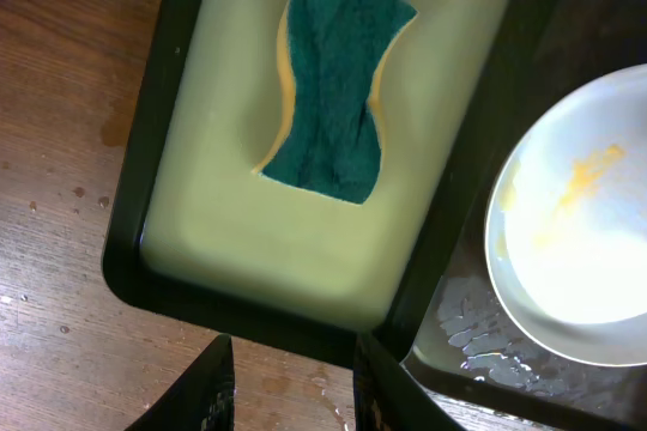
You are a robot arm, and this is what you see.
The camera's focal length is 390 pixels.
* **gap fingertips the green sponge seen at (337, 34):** 170 mm
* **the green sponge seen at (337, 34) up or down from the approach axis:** up
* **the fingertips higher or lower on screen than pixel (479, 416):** higher
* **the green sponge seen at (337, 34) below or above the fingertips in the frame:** above
